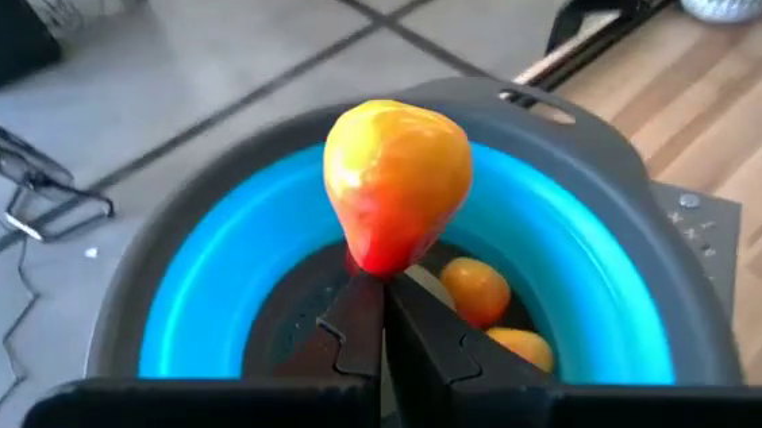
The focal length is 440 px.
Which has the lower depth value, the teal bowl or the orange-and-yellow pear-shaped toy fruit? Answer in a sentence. The orange-and-yellow pear-shaped toy fruit is in front.
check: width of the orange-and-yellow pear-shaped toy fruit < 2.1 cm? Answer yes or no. no
